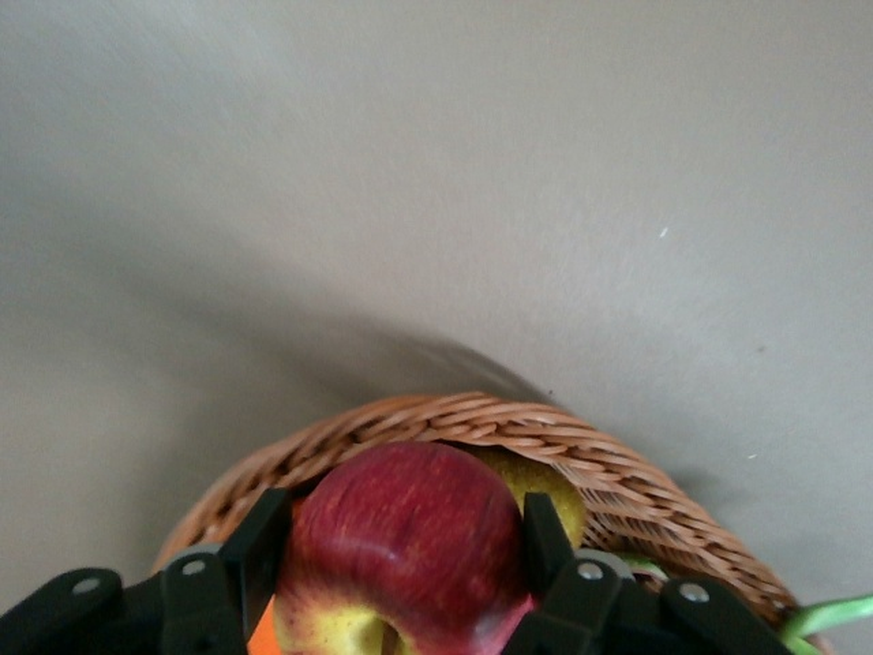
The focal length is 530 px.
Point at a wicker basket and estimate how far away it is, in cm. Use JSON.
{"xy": [641, 515], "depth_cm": 22.8}
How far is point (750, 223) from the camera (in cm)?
24.8
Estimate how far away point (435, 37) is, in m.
0.217
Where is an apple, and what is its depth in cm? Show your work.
Position in the image: (404, 542)
Edge pixels: (287, 548), (523, 548)
Size in the image = 523 − 287 = 236 px
Real size ≈ 6.3 cm
Distance from the camera = focal length × real size ÷ size in the image = 530 × 6.3 ÷ 236 = 14.1 cm
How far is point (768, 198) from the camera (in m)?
0.246
